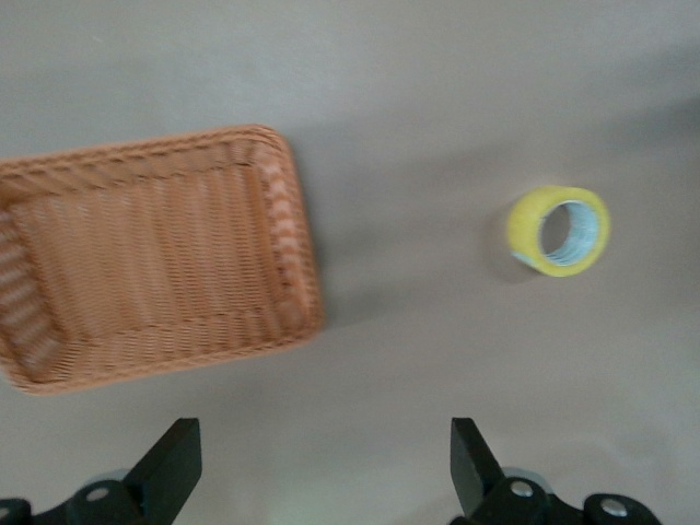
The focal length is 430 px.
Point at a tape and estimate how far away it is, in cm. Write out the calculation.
Position in the image: (582, 248)
Opposite edges: (508, 231), (609, 231)
Apparent span = 609 - 508 = 101 px
True span ≈ 12.8 cm
Depth = focal length × true span / apparent span = 430 × 12.8 / 101 = 54.5 cm
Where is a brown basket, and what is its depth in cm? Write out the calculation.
Position in the image: (156, 256)
Opposite edges: (132, 144), (166, 371)
Apparent span = √((166 - 132)² + (371 - 144)²) = 230 px
True span ≈ 24.2 cm
Depth = focal length × true span / apparent span = 430 × 24.2 / 230 = 45.2 cm
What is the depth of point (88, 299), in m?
0.496
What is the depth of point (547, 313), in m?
0.593
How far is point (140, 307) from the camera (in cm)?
50.8
